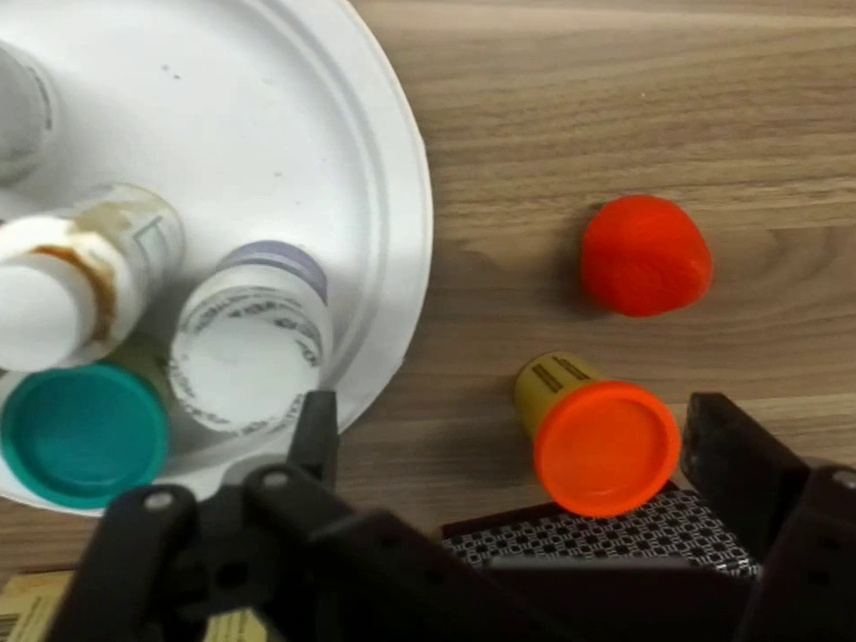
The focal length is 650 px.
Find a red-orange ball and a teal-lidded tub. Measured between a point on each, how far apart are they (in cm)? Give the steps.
Red-orange ball: at (646, 255), depth ≈ 22.2 cm
Teal-lidded tub: at (85, 436), depth ≈ 20.8 cm
Gap in the image plane ≈ 19.3 cm
Depth gap = 22.2 - 20.8 = 1.4 cm
Straight-line distance = sqrt(gap in the image plane^2 + depth gap^2) = sqrt(19.3^2 + 1.4^2) = 19.4 cm
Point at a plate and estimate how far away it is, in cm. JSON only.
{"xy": [243, 116], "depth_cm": 23.1}
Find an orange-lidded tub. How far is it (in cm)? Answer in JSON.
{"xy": [602, 445], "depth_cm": 23.1}
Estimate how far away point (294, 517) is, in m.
0.10
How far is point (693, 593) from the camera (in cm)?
9.0
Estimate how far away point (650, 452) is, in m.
0.23
